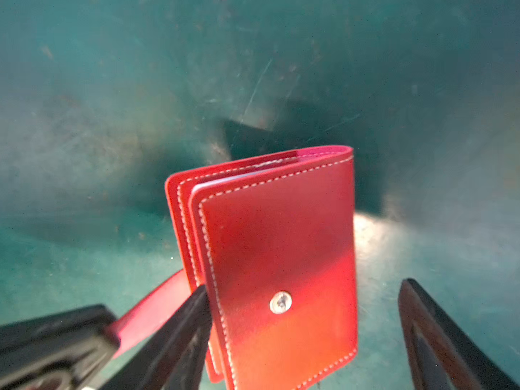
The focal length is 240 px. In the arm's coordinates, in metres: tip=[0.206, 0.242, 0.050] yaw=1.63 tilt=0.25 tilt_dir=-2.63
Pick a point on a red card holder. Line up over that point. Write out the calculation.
Red card holder: pixel (264, 212)
Going straight down, the gripper lands at: (299, 287)
Gap right in the picture ≈ -0.014 m
Gap up in the picture ≈ 0.034 m
Picture right, in the arm's axes = (cos(yaw), sin(yaw)) = (cos(1.63), sin(1.63)) = (-0.059, 0.998)
Picture up, in the arm's axes = (-sin(yaw), cos(yaw)) = (-0.998, -0.059)
Move = gap right * picture right + gap up * picture up = -0.014 * (-0.059, 0.998) + 0.034 * (-0.998, -0.059) = (-0.033, -0.016) m
Goal = tip + move = (0.206, 0.242) + (-0.033, -0.016) = (0.173, 0.226) m
Distance to move = sqrt((-0.033)^2 + (-0.016)^2) = 0.037 m
Lined up before moving (within 0.02 m)? 0.037 >= 0.02, so no
